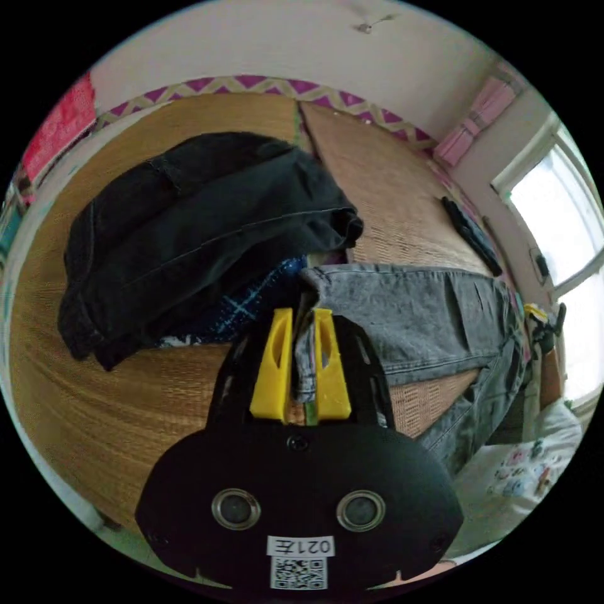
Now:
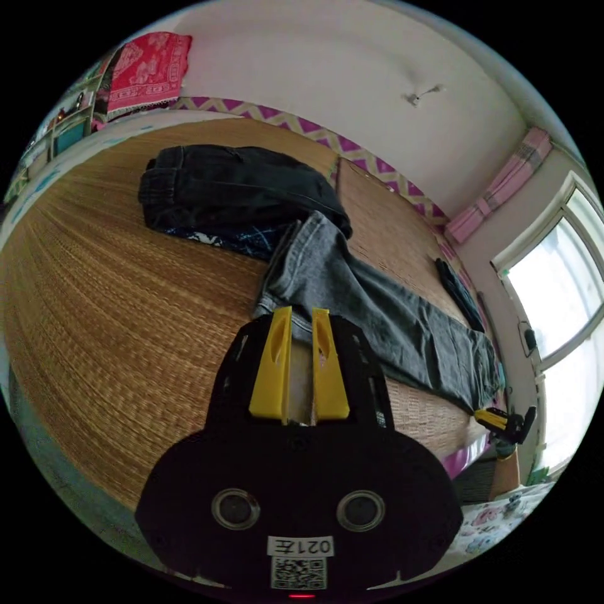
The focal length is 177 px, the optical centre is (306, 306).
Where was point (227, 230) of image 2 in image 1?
[207, 321]
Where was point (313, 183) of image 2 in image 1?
[292, 173]
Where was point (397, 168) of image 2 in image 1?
[366, 97]
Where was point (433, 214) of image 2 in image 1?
[418, 138]
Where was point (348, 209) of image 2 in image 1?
[338, 171]
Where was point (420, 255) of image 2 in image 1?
[428, 200]
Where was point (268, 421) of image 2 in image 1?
on the gripper
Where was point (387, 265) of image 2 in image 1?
[405, 239]
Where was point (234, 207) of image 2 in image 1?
[198, 291]
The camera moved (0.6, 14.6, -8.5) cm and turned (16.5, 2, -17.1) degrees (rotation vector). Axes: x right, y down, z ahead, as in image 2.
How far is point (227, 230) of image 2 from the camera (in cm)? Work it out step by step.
In image 1: (207, 321)
Lens distortion: too large to triangulate
Depth by eye ~ 24.3 cm
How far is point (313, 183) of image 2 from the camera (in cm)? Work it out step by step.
In image 1: (292, 173)
Lens distortion: too large to triangulate
Depth by eye ~ 31.7 cm
